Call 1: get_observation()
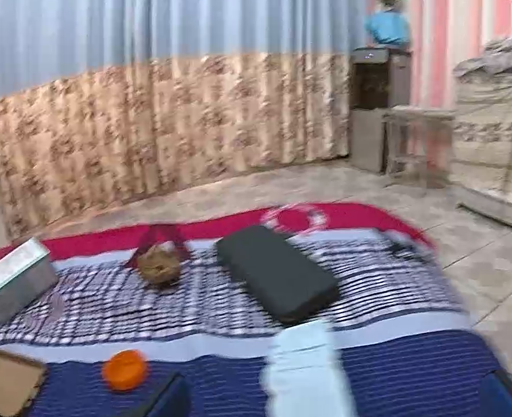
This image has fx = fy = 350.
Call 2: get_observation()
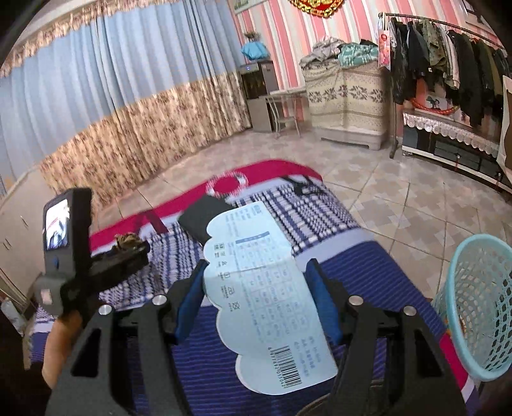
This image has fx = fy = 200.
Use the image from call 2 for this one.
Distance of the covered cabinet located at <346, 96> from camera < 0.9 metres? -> Nope
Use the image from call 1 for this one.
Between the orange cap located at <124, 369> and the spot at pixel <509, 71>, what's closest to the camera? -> The orange cap located at <124, 369>
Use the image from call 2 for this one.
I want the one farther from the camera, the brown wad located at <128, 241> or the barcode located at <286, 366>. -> The brown wad
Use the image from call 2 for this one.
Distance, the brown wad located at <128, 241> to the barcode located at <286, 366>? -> 0.26 metres
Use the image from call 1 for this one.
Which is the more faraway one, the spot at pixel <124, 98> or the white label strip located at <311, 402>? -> The spot at pixel <124, 98>
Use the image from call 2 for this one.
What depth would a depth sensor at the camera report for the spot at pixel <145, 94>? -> 1.71 metres
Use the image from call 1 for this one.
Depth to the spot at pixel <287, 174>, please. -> 2.73 metres
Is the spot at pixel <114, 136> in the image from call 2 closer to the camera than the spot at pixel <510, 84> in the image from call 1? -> Nope
